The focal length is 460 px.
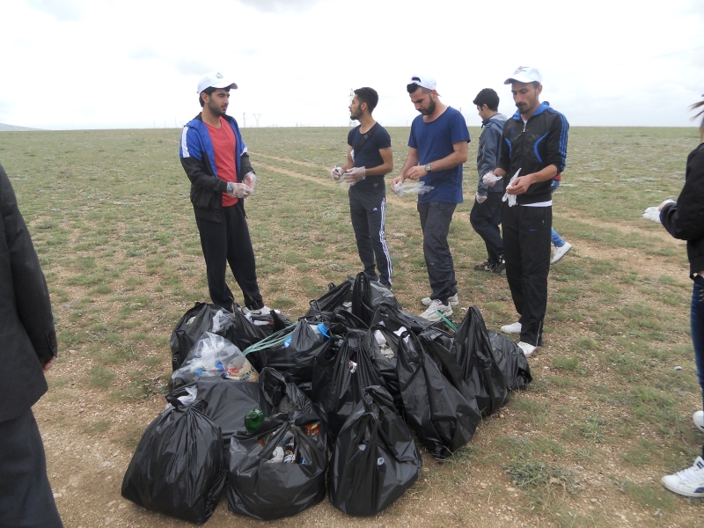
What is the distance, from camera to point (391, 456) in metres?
2.35

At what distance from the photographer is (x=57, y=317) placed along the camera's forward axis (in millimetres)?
4664

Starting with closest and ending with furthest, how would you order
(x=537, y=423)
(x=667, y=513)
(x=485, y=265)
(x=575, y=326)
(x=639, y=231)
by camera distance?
(x=667, y=513)
(x=537, y=423)
(x=575, y=326)
(x=485, y=265)
(x=639, y=231)

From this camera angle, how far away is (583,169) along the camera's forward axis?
15898 millimetres

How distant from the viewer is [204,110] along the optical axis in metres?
3.71

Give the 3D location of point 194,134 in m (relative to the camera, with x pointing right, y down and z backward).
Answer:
(-1.25, -1.03, -3.62)

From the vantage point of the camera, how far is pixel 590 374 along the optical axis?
138 inches

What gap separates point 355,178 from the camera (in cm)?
455

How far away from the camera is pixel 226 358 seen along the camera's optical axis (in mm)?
3070

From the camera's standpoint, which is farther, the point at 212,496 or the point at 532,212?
the point at 532,212

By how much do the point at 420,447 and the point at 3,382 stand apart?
6.89ft

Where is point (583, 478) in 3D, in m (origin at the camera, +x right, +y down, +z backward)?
(1.25, 1.16, -2.48)

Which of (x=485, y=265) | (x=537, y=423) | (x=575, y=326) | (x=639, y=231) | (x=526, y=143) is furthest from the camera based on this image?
(x=639, y=231)

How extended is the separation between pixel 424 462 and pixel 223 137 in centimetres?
291

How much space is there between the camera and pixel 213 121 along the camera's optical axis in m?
3.77

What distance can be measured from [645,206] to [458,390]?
883 centimetres

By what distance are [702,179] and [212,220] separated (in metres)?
3.23

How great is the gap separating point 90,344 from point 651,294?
226 inches

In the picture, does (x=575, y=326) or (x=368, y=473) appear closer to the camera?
(x=368, y=473)

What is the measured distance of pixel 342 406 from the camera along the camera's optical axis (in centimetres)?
265

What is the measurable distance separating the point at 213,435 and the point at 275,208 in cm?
823

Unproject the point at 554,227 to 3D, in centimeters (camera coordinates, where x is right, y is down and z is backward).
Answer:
(361, -65, -814)

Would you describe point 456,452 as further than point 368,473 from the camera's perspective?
Yes
